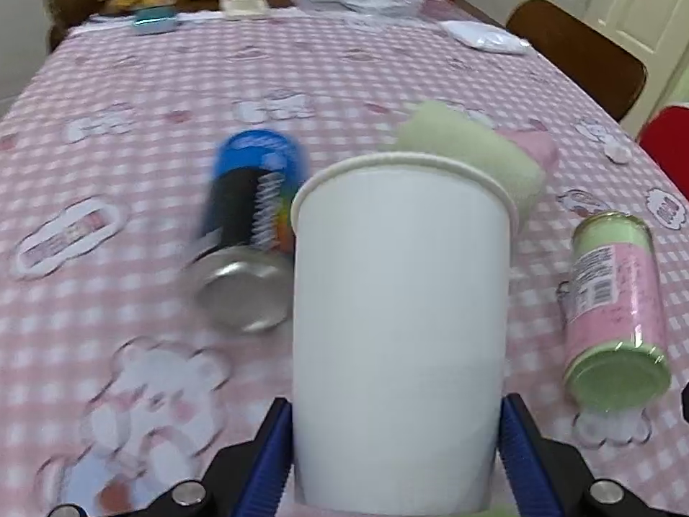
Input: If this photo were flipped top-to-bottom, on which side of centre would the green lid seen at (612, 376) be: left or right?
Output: right
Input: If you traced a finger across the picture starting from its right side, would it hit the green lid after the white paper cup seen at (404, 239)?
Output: no
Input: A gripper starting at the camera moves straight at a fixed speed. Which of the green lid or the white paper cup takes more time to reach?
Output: the green lid
